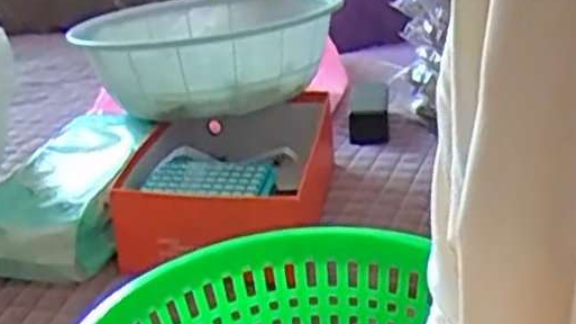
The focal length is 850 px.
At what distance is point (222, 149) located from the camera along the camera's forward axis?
107.8cm

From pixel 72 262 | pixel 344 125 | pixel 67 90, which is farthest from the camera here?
pixel 67 90

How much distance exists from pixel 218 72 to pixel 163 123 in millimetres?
124

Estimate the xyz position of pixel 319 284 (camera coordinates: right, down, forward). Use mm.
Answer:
(25, 97, 681)

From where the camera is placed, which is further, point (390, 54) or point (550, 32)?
point (390, 54)

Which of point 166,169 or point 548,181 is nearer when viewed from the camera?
point 548,181

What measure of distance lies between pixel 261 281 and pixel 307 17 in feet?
1.209

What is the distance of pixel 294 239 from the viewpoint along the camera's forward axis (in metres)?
0.664

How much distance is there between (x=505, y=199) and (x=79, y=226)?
0.605 meters

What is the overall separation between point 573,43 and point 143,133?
0.743 m

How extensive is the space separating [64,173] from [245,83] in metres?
0.216

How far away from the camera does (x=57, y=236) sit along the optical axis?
2.663ft

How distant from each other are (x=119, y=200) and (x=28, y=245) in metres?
0.100

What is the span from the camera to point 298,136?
1115mm

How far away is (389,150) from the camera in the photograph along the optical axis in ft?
3.565

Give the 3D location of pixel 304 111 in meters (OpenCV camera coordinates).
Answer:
(0.022, -0.066, 1.120)

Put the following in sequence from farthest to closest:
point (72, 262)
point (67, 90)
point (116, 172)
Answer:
point (67, 90) > point (116, 172) > point (72, 262)

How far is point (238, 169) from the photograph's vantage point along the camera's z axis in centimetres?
85.8

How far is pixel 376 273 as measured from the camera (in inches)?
26.18

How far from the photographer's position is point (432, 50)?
1.112 metres

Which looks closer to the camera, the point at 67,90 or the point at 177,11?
the point at 177,11

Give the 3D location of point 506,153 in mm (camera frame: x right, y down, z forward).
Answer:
(70, -3, 275)

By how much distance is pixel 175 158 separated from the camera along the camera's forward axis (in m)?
0.858
